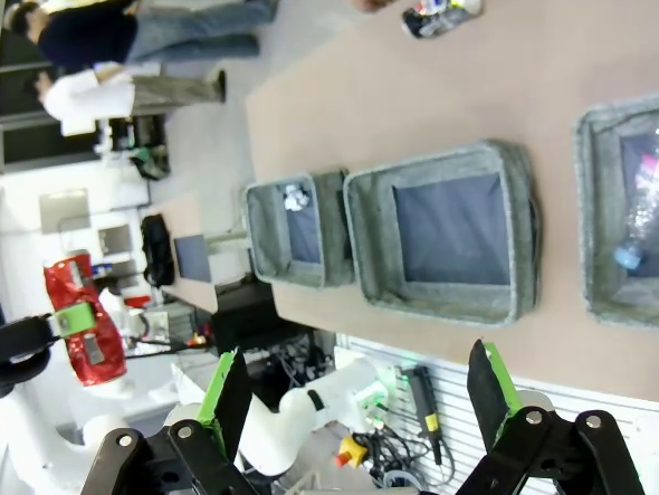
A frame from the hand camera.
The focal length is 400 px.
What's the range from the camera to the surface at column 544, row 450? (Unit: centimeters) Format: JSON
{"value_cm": 8.7}
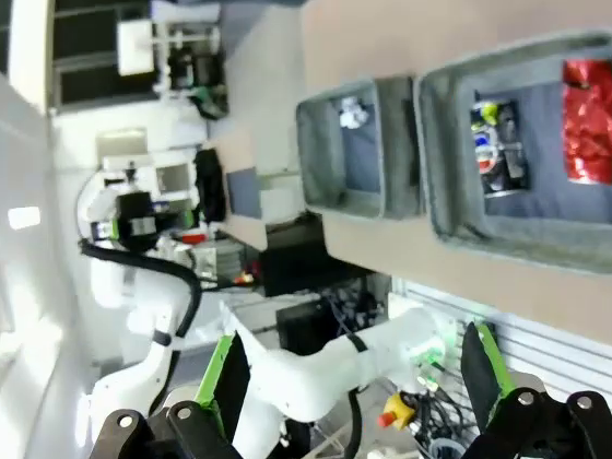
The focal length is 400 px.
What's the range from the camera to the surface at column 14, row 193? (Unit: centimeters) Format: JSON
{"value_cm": 315.3}
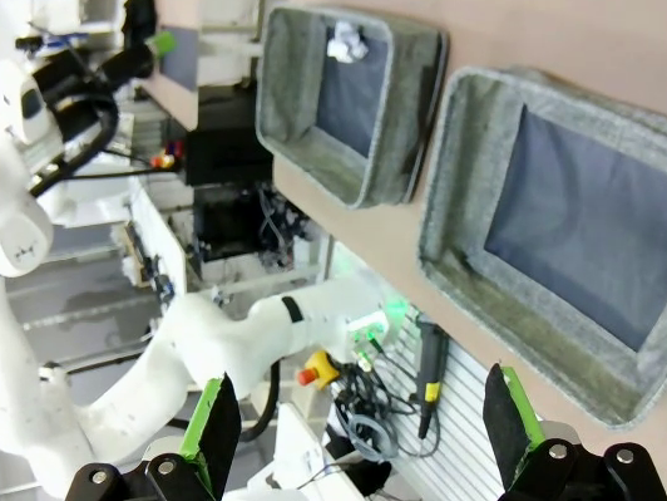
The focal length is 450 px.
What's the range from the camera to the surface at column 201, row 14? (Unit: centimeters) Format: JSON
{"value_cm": 148.2}
